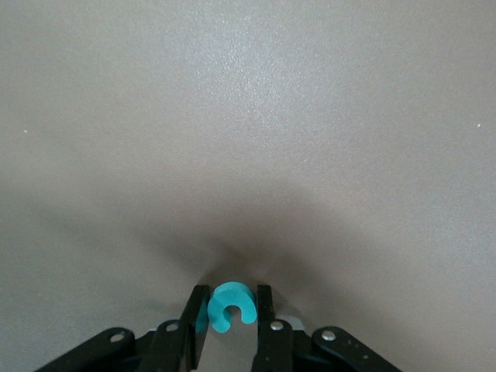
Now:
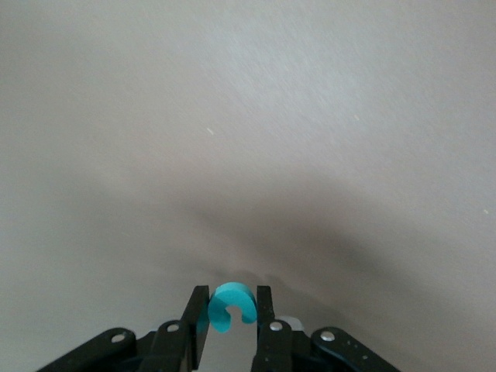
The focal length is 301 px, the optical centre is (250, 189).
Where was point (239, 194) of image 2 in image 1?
[191, 88]
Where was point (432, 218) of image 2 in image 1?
[423, 134]
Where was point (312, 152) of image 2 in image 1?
[289, 39]
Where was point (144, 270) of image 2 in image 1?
[53, 189]
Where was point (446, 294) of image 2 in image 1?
[432, 228]
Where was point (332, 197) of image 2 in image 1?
[309, 99]
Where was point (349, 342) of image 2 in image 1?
on the gripper
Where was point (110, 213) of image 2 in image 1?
[6, 105]
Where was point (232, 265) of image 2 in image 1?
[176, 185]
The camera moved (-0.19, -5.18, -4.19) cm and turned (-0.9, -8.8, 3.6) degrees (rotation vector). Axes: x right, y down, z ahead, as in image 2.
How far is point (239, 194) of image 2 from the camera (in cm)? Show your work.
Match in image 1: (191, 88)
Lens distortion: small
Corrected for the turn = (191, 88) rotated by (0.9, 8.8, -3.6) degrees = (232, 87)
Shift in y = 87 - 194 = -107 px
Pixels from centre = 87 - 189 = -102 px
Depth = (focal length * move down - pixels from centre * move ahead) / shift = (301 * (-5.18) - (-102) * (-4.19)) / (-107) = (-1559.18 - 427.38) / (-107) = -1986.56 / (-107) = 18.6 cm
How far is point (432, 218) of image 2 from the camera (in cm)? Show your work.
Match in image 1: (423, 134)
Lens distortion: small
Corrected for the turn = (423, 134) rotated by (0.9, 8.8, -3.6) degrees = (487, 109)
Shift in y = 109 - 218 = -109 px
Pixels from centre = 109 - 189 = -80 px
Depth = (focal length * move down - pixels from centre * move ahead) / shift = (301 * (-5.18) - (-80) * (-4.19)) / (-109) = (-1559.18 - 335.2) / (-109) = -1894.38 / (-109) = 17.4 cm
